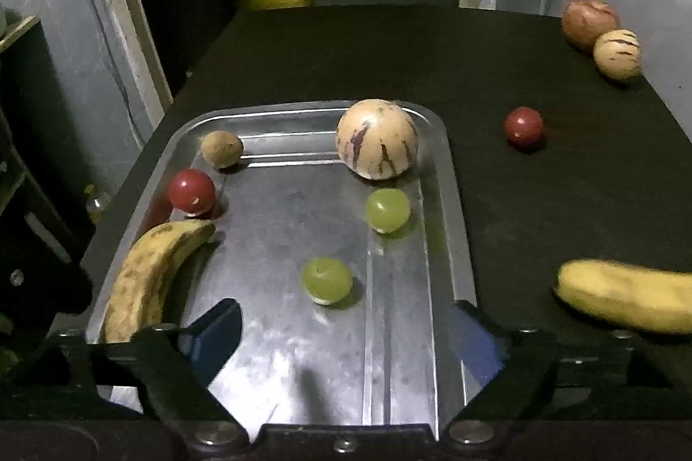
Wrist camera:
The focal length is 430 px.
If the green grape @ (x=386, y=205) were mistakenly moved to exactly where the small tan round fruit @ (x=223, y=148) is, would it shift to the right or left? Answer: Left.
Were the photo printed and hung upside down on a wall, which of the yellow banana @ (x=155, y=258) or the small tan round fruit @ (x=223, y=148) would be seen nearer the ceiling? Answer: The yellow banana.
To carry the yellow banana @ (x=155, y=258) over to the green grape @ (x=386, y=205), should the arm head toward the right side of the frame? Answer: Yes.
